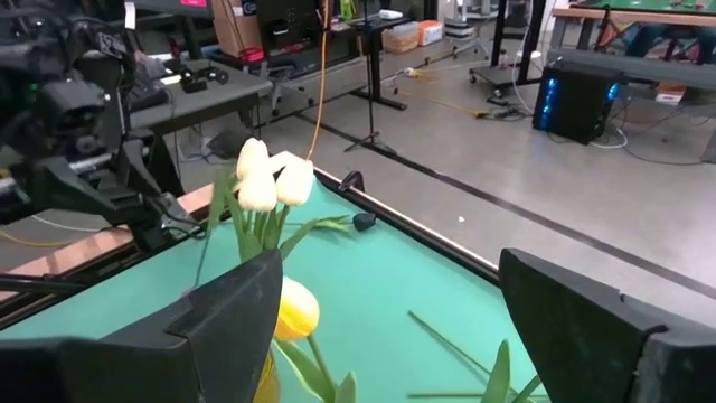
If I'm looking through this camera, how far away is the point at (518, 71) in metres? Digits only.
3.58
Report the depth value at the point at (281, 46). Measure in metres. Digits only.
2.41
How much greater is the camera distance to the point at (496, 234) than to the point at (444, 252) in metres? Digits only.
1.35
